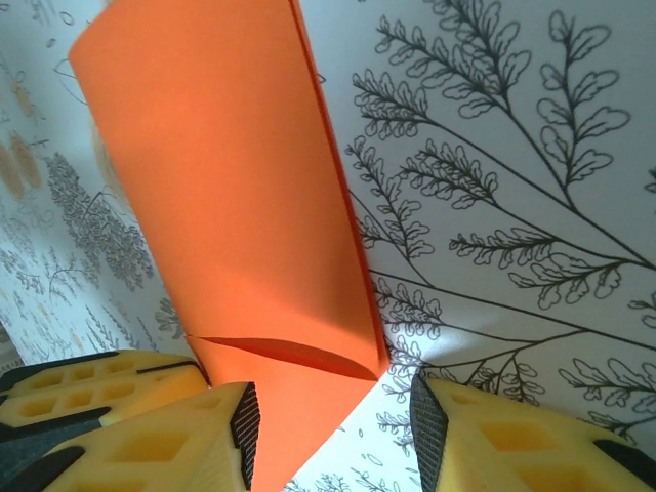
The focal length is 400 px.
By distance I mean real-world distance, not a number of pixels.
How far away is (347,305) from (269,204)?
32mm

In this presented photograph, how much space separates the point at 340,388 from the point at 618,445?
65 millimetres

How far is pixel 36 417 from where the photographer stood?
0.12m

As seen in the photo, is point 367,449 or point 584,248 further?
point 367,449

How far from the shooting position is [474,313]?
0.253ft

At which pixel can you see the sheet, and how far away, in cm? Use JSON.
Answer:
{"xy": [236, 205], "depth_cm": 10.7}

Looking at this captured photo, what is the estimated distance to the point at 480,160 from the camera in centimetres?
6.5

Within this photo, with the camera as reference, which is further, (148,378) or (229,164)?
(148,378)

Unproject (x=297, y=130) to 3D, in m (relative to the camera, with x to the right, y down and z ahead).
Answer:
(-0.007, -0.024, 0.085)

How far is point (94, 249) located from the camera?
0.19 m

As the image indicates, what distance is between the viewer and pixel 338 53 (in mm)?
73

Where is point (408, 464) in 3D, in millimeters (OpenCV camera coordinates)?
(21, 60, 108)

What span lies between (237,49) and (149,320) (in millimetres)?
139

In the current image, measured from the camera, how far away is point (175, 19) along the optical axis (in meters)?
0.09

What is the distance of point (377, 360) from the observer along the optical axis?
97 millimetres

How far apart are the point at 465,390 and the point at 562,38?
0.209 feet

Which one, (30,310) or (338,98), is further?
(30,310)

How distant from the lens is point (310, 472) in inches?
5.73
